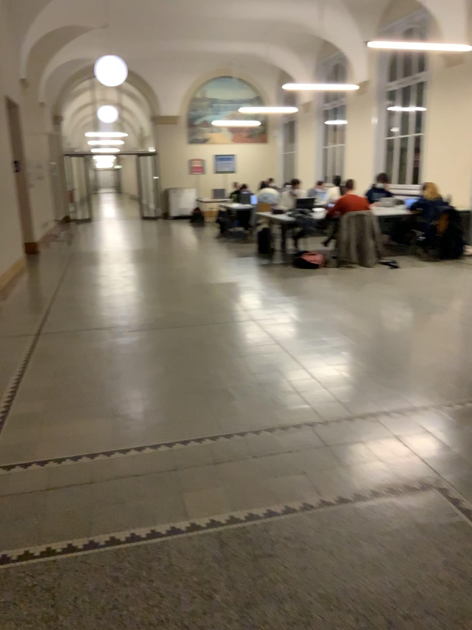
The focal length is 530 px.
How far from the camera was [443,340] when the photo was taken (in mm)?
4471

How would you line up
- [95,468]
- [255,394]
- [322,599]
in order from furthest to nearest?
[255,394] > [95,468] > [322,599]

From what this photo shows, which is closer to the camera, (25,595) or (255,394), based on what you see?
(25,595)

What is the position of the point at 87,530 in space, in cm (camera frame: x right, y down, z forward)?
(-60, 88, 216)

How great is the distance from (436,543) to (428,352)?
2.32m

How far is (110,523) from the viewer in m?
2.21

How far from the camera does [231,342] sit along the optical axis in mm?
4511

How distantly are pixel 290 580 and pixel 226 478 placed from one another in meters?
0.69

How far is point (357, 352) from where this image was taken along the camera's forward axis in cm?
422

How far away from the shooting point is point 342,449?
2.78 m

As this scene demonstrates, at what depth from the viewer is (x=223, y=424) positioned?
3077 mm

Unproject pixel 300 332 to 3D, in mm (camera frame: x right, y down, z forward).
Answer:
(575, 162, 4745)

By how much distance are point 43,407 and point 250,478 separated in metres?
1.52

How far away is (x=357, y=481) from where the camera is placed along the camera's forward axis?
249 cm

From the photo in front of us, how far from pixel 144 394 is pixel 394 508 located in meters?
1.78

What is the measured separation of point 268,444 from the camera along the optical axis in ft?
9.34

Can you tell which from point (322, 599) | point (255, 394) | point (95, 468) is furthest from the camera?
point (255, 394)

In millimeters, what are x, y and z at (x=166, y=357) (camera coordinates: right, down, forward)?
(-542, 335, 4151)

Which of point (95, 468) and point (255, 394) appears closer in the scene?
point (95, 468)

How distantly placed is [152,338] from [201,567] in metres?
2.84

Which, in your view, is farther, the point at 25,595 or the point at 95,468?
the point at 95,468

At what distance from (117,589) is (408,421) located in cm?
188

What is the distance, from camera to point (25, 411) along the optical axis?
3.27m
